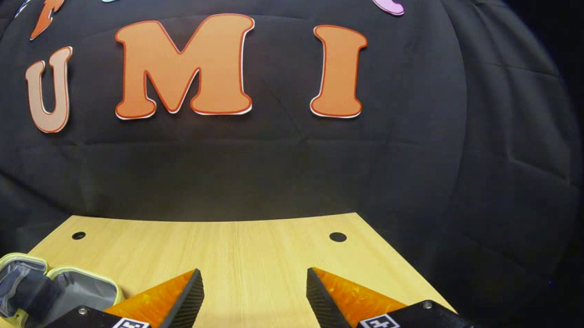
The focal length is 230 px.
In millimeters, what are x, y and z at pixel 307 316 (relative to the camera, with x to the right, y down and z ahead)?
(50, 342, 352)

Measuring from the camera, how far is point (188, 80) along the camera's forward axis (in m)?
0.482

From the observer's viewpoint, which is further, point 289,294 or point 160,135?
point 160,135

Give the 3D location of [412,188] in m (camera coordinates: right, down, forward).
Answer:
(0.457, 0.097, 0.749)

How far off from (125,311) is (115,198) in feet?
2.283

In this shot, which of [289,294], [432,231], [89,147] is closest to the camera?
[289,294]

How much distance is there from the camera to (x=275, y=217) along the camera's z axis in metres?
0.734

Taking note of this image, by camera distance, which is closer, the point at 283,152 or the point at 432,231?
the point at 283,152

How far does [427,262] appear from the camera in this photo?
0.729 meters

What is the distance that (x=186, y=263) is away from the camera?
1.536 ft

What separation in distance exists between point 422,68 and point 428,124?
228mm

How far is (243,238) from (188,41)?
2.093 ft

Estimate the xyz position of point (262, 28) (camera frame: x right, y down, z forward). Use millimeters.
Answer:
(-55, -400, 481)

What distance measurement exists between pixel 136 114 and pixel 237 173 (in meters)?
0.346

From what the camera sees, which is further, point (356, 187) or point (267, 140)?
point (356, 187)

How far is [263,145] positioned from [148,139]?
324 millimetres

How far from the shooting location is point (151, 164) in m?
0.548

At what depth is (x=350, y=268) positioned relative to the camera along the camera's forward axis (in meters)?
0.510

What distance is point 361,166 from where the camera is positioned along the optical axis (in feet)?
2.400

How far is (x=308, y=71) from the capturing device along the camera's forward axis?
56.2cm

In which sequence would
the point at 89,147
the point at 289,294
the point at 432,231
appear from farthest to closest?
the point at 432,231
the point at 89,147
the point at 289,294

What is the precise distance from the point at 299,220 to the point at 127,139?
62.1 centimetres

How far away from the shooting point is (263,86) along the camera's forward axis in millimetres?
547
